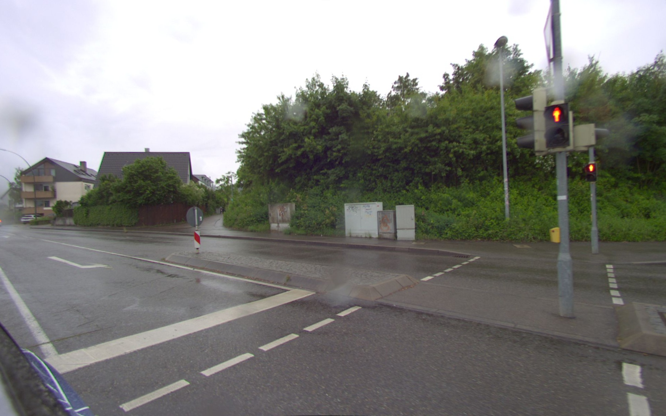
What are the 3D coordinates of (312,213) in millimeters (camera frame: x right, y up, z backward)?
(-828, -351, -18085)

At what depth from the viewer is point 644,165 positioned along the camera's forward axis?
55.4ft

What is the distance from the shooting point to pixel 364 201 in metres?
18.5

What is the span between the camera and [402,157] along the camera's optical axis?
58.9ft

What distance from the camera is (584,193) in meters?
15.5

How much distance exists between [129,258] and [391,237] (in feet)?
32.4

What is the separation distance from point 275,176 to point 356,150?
8378 millimetres

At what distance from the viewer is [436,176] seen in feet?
60.7

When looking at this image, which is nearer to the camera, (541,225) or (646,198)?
(541,225)

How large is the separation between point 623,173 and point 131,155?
4938cm

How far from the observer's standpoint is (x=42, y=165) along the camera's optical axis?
61742 mm

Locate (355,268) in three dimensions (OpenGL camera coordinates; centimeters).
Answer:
(125, -276, -1592)

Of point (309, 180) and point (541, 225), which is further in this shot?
point (309, 180)

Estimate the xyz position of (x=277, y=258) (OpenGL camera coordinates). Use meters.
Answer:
(-1.53, -1.53, -10.56)

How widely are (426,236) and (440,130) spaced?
504cm

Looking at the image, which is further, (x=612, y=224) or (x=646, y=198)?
(x=646, y=198)

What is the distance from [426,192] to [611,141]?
343 inches

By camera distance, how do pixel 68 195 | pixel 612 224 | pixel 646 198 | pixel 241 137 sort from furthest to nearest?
pixel 68 195 > pixel 241 137 > pixel 646 198 > pixel 612 224

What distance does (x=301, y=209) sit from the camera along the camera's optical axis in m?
19.7

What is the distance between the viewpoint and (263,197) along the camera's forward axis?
73.9 feet

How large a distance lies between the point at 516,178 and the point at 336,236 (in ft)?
32.6

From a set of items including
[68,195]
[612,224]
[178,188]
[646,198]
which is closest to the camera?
[612,224]

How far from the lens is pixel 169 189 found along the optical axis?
1085 inches
